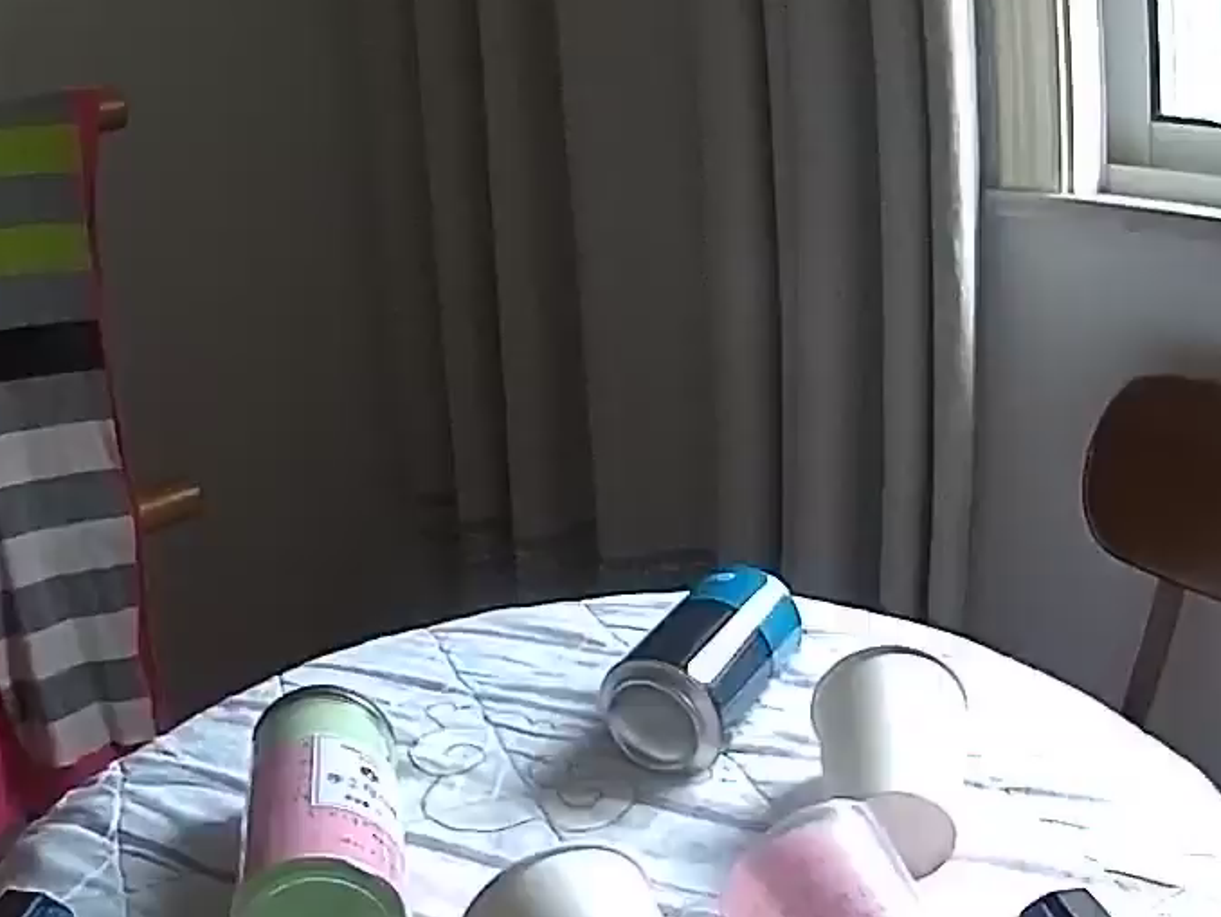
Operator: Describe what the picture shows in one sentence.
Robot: A round table with a white quilted cover holds a can, a canister and several cups lying about, with long curtains, a window and a wooden chair back behind it.
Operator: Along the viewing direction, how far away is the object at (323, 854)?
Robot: 14.8 in
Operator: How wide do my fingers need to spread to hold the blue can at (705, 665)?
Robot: 2.3 in
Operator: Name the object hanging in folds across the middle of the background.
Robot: A grey curtain
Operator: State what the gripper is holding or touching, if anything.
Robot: Nothing that can be seen
